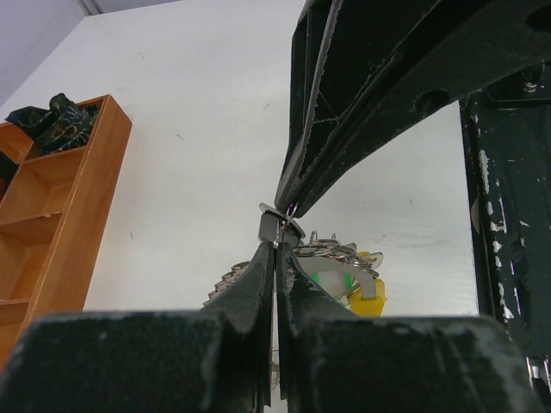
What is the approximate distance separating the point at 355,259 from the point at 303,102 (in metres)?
0.071

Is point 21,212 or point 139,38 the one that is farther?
point 139,38

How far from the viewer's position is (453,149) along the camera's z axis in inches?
11.89

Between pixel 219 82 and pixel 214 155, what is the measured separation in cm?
13.6

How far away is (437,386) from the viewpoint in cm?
2.9

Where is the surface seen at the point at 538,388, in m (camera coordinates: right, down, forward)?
(0.149, 0.106, 0.193)

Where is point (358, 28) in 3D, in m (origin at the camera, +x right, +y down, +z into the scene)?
(0.018, -0.041, 0.078)

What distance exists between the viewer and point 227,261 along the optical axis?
0.293 m

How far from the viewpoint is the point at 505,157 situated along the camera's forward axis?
0.281 metres

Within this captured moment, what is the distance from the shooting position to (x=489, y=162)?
11.13 inches

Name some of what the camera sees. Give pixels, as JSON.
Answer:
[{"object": "toothed blade", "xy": [225, 285]}]

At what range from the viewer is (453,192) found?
10.94 inches

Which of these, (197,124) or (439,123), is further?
(197,124)

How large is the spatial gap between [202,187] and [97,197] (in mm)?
111

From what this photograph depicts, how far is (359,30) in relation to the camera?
3.08 inches

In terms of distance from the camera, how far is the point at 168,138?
16.07 inches

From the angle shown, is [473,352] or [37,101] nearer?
[473,352]

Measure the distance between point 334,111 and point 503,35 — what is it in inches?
1.78
